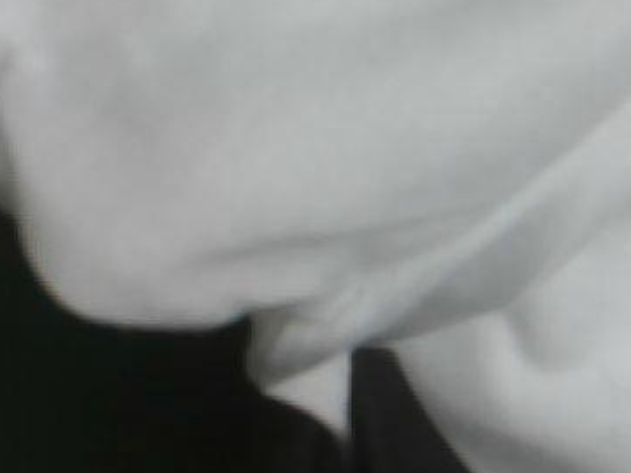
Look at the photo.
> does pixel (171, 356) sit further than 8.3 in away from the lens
no
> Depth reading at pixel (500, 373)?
4.6 in
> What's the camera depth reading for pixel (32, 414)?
4.4 in
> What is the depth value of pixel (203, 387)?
4.6 in
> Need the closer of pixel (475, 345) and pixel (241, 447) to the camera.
pixel (241, 447)
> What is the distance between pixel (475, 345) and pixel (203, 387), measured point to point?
1.4 in
